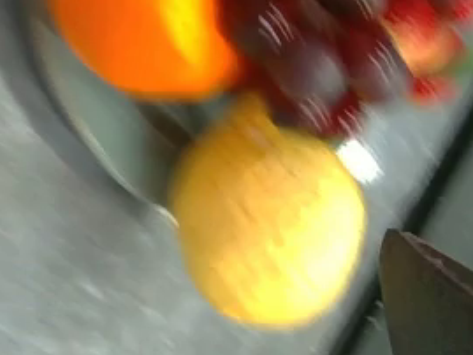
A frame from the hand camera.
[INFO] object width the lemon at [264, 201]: 80 millimetres
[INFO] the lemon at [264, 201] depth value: 238 millimetres
